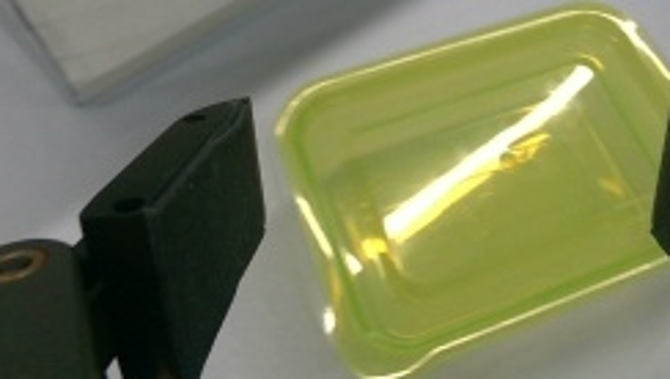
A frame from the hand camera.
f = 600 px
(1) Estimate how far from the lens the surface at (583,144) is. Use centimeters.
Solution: 23.9 centimeters
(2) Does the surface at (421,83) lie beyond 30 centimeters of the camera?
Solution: no
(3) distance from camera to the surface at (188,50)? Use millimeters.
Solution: 295 millimeters
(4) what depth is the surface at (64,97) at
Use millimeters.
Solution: 288 millimeters
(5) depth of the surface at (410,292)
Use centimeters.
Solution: 23.4 centimeters
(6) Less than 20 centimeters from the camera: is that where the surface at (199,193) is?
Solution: yes
